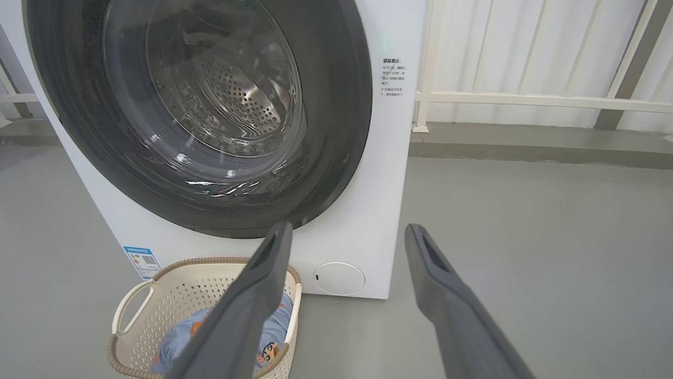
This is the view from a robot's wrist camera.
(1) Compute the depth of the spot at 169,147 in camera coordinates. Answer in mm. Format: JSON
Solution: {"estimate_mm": 470}
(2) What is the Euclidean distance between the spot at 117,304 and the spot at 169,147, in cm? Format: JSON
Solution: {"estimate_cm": 42.3}
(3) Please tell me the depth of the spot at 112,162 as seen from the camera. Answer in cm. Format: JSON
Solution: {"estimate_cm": 44.8}
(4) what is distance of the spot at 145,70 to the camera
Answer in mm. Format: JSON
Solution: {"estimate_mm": 427}
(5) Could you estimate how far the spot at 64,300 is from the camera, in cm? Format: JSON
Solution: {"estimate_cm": 65.1}
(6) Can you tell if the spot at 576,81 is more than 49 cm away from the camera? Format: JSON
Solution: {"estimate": true}
